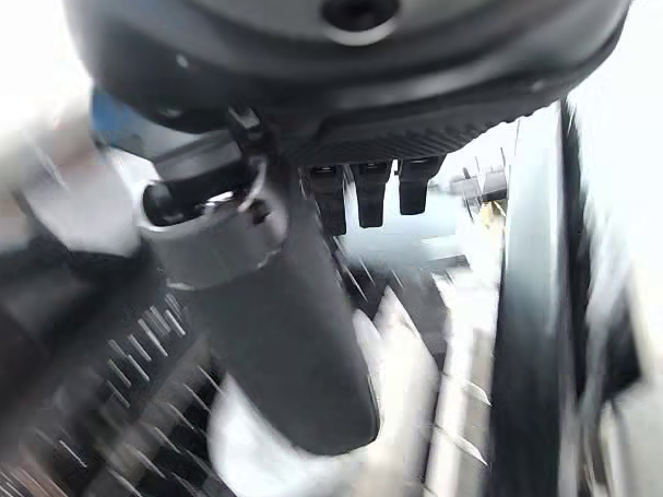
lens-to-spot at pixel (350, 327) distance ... 7.7cm
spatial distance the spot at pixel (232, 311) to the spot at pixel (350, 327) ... 2.8cm
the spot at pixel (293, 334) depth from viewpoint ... 6.8cm
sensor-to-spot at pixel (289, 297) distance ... 6.4cm
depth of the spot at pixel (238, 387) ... 7.5cm
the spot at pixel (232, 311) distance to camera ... 6.3cm
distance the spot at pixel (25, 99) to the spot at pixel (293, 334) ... 24.6cm
